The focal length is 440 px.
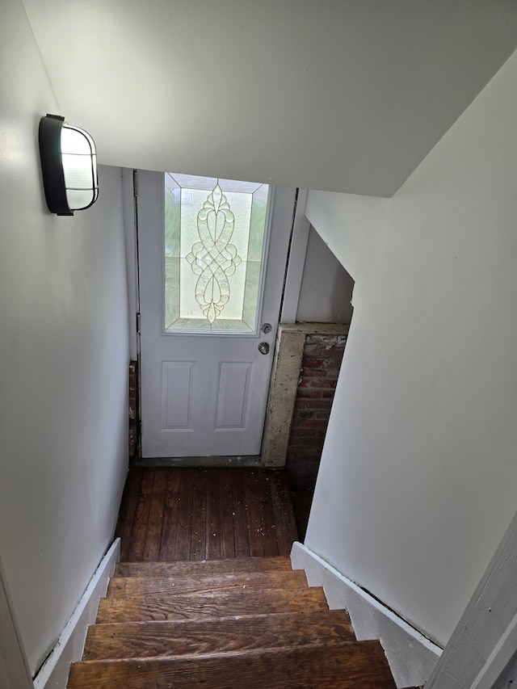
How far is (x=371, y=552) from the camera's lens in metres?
1.39

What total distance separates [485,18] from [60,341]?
115 cm

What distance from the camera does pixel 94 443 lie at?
5.64ft

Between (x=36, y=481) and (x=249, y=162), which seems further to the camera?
(x=249, y=162)

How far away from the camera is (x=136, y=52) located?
2.99 ft

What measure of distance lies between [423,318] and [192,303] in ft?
5.20

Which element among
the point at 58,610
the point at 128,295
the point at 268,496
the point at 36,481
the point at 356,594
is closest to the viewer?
the point at 36,481

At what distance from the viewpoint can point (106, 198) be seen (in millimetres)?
1768

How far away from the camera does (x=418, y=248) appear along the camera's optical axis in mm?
1162

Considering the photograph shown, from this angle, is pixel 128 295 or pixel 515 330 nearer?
pixel 515 330

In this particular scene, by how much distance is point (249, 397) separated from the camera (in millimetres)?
2838

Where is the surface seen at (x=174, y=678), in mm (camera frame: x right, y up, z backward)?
(-227, -907, -1199)

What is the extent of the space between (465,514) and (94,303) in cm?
132

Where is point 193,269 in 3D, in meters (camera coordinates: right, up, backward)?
(-0.35, 0.40, -2.38)

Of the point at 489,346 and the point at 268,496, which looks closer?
the point at 489,346

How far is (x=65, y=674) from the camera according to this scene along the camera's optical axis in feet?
3.87

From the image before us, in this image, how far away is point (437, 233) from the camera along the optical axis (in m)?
1.08

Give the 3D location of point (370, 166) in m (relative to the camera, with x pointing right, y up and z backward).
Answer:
(0.31, 0.49, -1.21)

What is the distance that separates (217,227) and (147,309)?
2.01 ft

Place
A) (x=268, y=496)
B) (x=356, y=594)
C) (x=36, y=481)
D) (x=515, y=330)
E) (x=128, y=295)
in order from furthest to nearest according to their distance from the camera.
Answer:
1. (x=268, y=496)
2. (x=128, y=295)
3. (x=356, y=594)
4. (x=36, y=481)
5. (x=515, y=330)

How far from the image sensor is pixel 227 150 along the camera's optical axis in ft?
3.91

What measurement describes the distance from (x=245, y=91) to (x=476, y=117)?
505 mm

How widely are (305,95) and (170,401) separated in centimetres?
210
